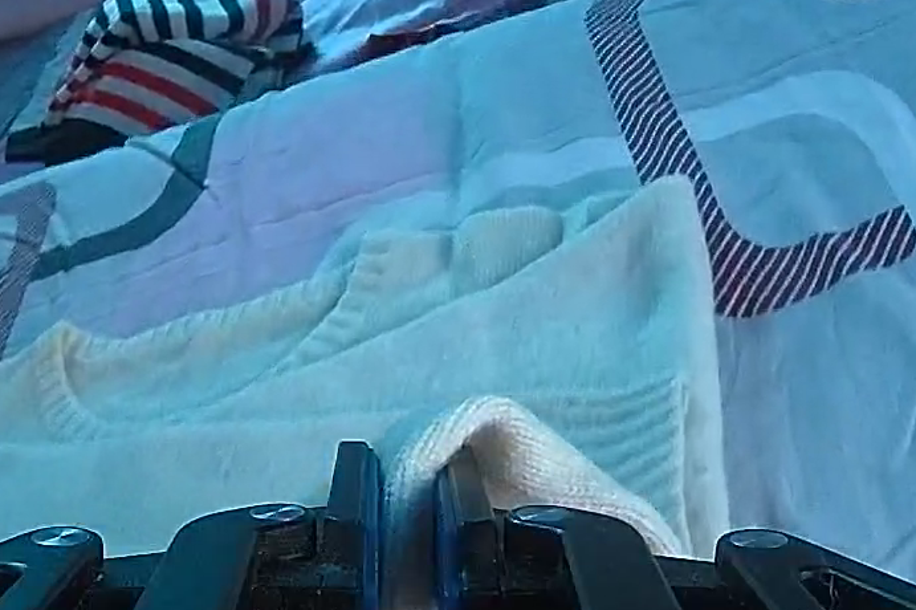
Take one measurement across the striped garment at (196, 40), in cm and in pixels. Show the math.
True size ≈ 27.3 cm
Endpoints: (62, 81), (300, 9)
Size in pixels = √((300 - 62)² + (81 - 9)²) = 249 px
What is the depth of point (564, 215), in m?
0.37
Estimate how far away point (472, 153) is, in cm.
42.9
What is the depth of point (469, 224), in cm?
38.2
